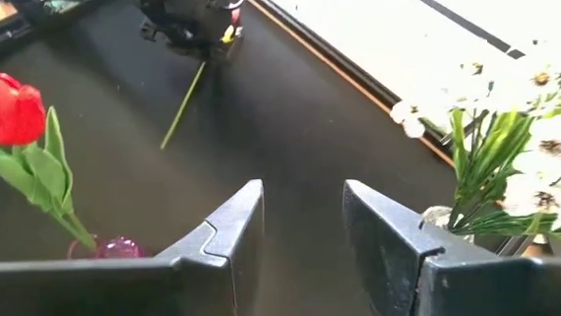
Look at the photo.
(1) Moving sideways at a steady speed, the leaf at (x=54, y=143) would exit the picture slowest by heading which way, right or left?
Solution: right
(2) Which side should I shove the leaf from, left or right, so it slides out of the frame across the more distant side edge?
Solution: left
